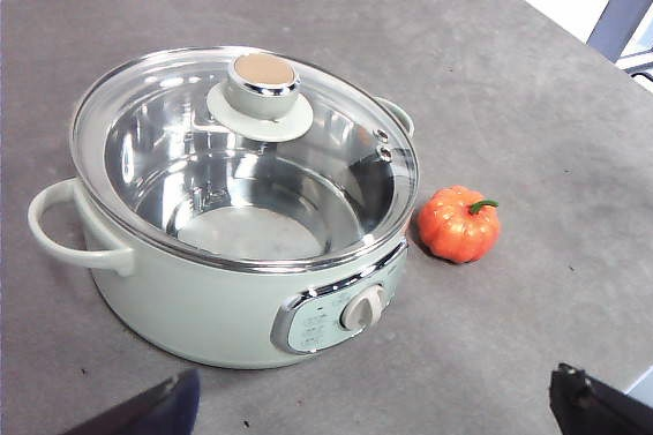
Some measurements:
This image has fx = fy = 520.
Input: Suppose a calibration error shifted a marker from the lid at (242,158) to the pot handle at (117,260). In which direction is the shift, left or right?
Output: Left.
Input: If someone said the pot handle at (117,260) is nearer the camera than the lid at (242,158), would they be right or wrong?
Output: Right.
Input: Would a camera move just long enough to touch the lid at (242,158) be too short to touch the pot handle at (117,260)?
Output: No.
Input: A person stands across from the camera looking straight at it. To that person, is the pot handle at (117,260) on the left or right side of the knob at (362,312)?
Output: Right.
Input: Would the pot handle at (117,260) have a bigger row number than the lid at (242,158) in an image array where row 0 is the top?
Output: Yes.
